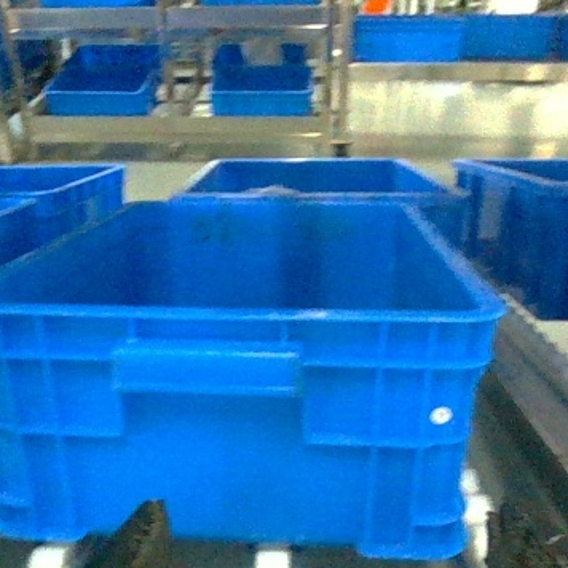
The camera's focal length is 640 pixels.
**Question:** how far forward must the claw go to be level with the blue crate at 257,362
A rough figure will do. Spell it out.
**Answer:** twenty-two centimetres

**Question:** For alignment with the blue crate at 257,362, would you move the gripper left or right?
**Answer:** left

